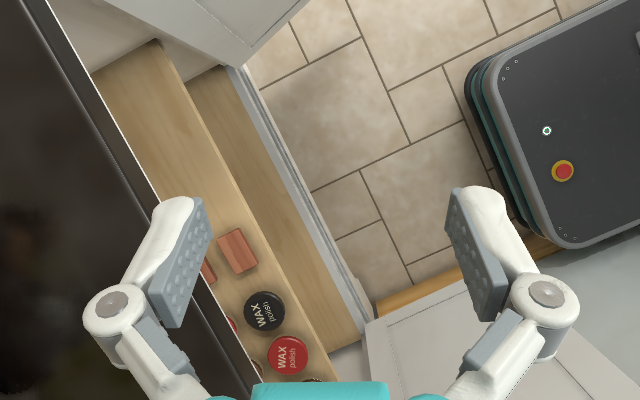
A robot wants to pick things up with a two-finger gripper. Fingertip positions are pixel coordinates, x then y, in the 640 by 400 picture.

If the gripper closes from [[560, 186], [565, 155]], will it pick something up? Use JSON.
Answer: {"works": true}

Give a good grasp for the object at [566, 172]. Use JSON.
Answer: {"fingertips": [[559, 183], [567, 158]]}

